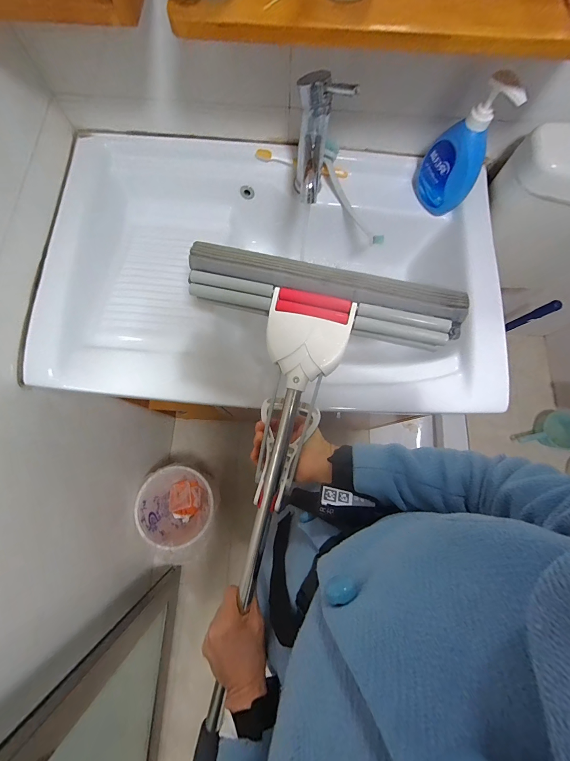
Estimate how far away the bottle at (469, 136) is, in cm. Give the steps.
Endpoints: (514, 73), (423, 209)
True size ≈ 28.0 cm
Apparent size = √((514 - 423)² + (209 - 73)²) = 164 px
Focal length ≈ 310 px
Depth = focal length · true size / apparent size = 310 · 28.0 / 164 = 52.9 cm
